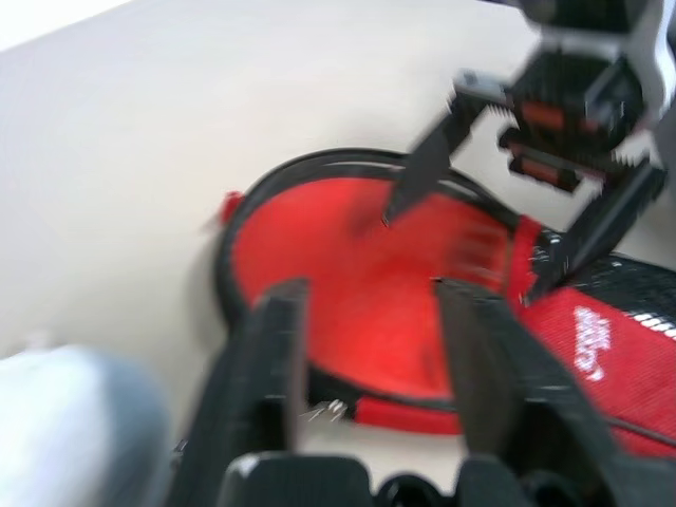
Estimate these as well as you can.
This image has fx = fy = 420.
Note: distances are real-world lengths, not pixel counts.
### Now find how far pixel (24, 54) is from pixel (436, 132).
Around 0.399m.

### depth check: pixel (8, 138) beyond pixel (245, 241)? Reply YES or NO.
YES

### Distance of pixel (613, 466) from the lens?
I'd estimate 0.062m.

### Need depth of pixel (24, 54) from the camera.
About 0.377m.

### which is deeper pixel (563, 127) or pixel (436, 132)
Pixel (436, 132) is farther.

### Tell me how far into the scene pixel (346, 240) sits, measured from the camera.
0.237m from the camera.

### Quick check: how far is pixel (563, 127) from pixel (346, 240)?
0.119m or so.

